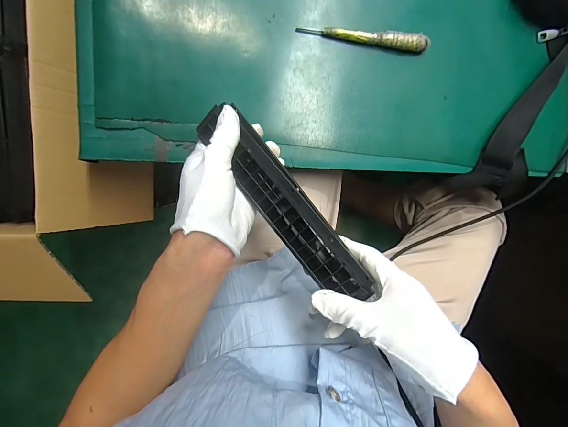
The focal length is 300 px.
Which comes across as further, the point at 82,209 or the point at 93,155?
the point at 82,209

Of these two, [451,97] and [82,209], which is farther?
[82,209]

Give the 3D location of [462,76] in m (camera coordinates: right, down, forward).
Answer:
(0.225, -0.173, 0.375)

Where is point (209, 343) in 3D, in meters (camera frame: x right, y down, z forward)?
(-0.086, 0.149, 0.341)

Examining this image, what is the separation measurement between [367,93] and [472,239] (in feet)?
0.903

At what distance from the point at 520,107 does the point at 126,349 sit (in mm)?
503

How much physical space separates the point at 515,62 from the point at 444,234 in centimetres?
24.1

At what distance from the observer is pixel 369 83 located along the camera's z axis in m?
0.365

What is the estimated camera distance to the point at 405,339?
220mm

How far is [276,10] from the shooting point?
1.141 feet

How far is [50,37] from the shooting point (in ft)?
1.344

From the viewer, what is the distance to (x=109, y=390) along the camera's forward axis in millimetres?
244

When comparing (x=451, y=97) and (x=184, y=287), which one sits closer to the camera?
(x=184, y=287)

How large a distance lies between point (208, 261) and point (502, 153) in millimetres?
361

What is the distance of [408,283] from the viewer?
0.242m

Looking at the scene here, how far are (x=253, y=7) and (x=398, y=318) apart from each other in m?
0.363

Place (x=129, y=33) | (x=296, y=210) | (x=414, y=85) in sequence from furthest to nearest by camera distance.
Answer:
(x=414, y=85)
(x=129, y=33)
(x=296, y=210)

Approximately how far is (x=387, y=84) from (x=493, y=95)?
0.447 feet

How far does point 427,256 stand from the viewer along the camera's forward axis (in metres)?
0.457

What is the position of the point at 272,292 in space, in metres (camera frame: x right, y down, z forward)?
(-0.014, 0.102, 0.383)

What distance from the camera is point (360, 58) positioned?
35.9 centimetres

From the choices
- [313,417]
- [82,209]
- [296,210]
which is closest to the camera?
[313,417]

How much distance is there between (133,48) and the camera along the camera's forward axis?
0.340m
